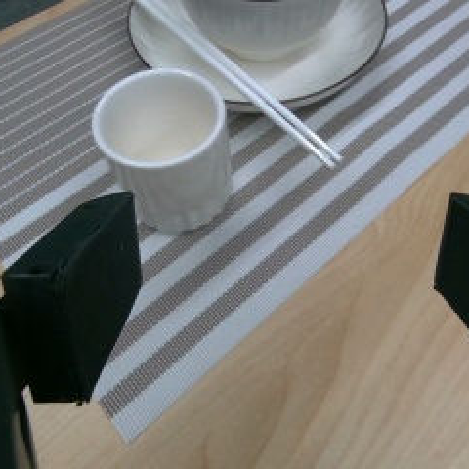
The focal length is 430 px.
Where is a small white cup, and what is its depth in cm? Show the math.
Position in the image: (159, 122)
Endpoints: (132, 74), (212, 215)
Apparent size = √((212 − 132)² + (215 − 74)²) = 162 px
True size ≈ 8.5 cm
Depth = focal length × true size ÷ apparent size = 430 × 8.5 ÷ 162 = 22.6 cm
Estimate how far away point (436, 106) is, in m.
0.299
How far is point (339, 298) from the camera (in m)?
0.233
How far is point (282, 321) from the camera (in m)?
0.226
